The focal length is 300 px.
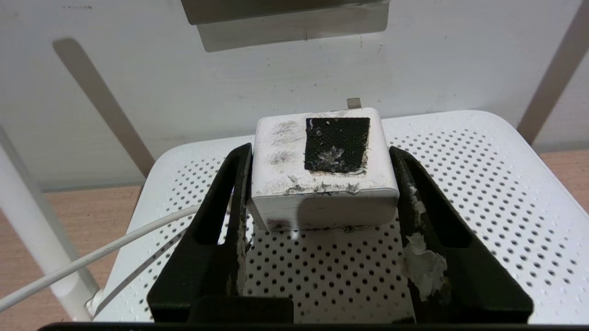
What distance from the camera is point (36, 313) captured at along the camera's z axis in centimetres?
19.6

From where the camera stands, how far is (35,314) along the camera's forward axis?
0.644ft

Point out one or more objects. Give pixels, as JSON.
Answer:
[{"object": "white router", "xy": [325, 205]}]
